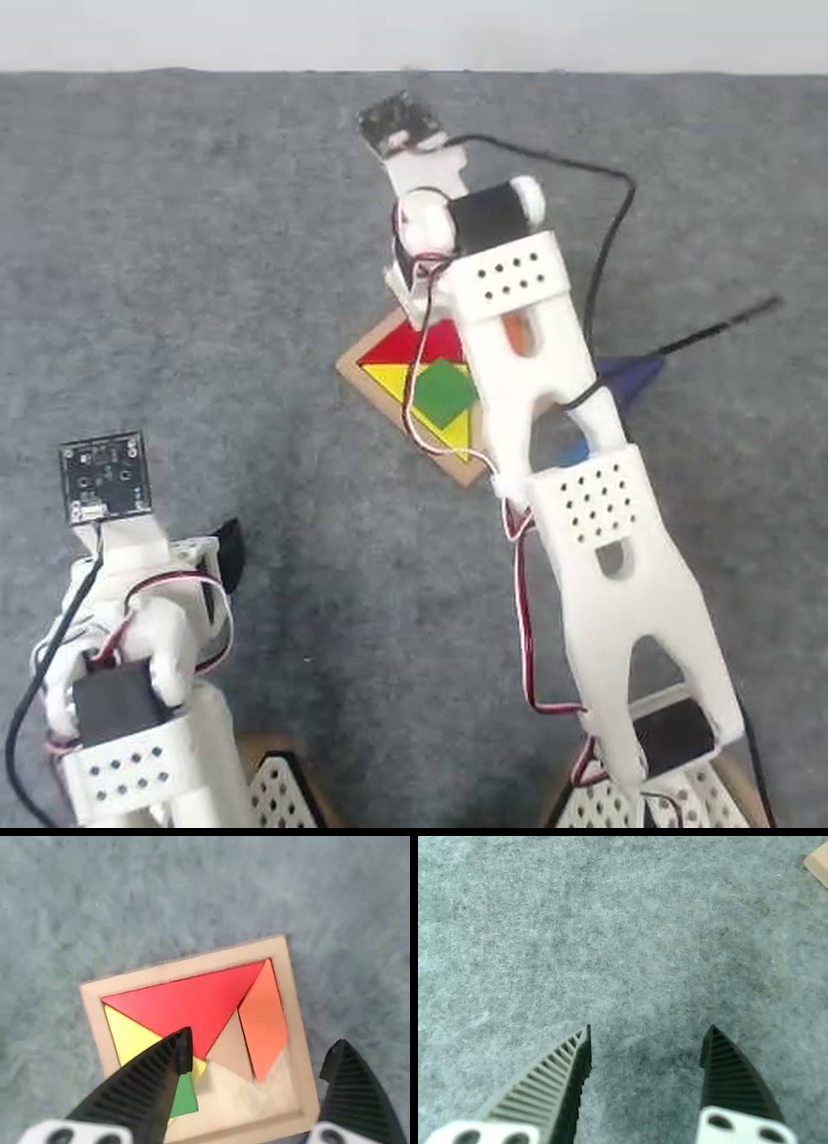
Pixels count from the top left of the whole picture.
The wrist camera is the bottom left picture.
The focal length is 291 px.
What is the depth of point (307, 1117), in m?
0.183
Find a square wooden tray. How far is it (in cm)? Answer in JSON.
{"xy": [193, 962], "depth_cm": 16.5}
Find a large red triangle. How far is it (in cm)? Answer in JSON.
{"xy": [193, 1003], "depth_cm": 16.7}
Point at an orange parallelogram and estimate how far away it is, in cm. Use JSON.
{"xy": [263, 1022], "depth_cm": 17.1}
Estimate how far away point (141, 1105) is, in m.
0.084
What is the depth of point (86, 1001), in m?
0.168
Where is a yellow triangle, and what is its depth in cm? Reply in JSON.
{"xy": [132, 1035], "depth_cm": 16.8}
